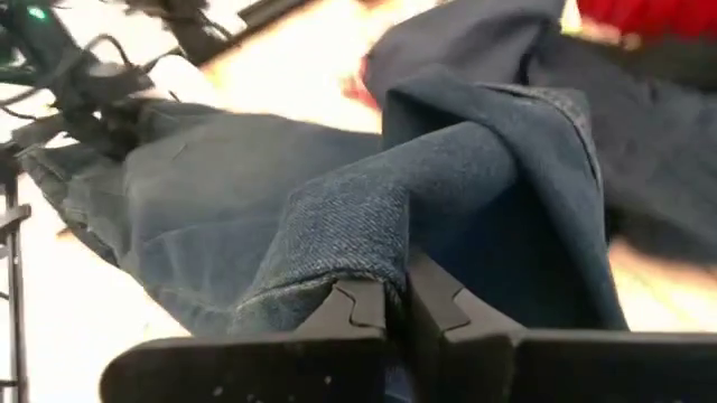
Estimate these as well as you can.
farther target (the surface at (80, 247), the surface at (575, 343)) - the surface at (80, 247)
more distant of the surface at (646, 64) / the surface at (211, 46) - the surface at (211, 46)
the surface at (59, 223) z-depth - 491 millimeters
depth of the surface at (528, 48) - 308 millimeters
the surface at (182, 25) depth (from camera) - 583 millimeters
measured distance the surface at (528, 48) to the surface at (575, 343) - 333 millimeters
